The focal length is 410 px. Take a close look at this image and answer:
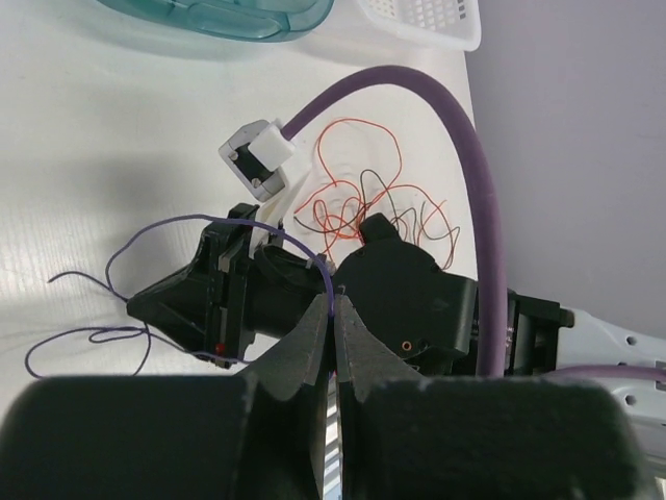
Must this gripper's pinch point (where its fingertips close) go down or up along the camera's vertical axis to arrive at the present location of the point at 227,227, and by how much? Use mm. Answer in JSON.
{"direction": "up", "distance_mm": 36}

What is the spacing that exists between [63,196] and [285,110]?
0.770ft

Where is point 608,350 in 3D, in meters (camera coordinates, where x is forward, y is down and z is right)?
(0.236, 0.055, 0.172)

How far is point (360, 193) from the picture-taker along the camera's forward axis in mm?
517

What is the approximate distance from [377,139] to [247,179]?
35.0cm

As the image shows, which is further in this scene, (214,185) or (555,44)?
(555,44)

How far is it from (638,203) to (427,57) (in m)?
0.410

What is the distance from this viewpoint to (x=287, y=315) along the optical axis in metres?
0.256

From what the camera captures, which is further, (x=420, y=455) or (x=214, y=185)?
(x=214, y=185)

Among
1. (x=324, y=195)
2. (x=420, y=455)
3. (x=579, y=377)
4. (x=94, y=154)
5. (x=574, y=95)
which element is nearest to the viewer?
(x=420, y=455)

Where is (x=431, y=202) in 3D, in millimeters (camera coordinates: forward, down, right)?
(624, -85, 170)

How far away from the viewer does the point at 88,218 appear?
311 millimetres

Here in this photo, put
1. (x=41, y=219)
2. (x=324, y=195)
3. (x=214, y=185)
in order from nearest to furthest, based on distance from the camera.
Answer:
(x=41, y=219) < (x=214, y=185) < (x=324, y=195)

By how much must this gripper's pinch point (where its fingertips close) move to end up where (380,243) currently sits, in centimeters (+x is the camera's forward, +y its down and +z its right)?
(4.3, -2.4, 2.9)

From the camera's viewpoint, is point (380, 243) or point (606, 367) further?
point (606, 367)

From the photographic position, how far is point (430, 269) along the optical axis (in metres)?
0.186

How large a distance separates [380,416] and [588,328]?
0.264m

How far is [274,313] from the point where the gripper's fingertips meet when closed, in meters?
0.113

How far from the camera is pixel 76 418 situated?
0.032 metres

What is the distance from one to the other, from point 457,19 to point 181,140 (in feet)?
1.378

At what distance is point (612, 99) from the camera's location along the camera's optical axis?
62.9 centimetres

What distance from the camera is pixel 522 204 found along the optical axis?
2.479 feet

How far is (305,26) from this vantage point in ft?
1.171

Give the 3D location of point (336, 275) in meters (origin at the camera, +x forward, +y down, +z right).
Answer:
(0.191, 0.008, 0.007)

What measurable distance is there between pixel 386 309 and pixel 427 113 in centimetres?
52.8

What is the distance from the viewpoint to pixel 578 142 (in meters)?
0.673

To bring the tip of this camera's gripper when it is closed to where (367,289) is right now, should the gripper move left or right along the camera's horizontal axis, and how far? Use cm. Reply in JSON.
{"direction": "right", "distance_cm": 2.3}
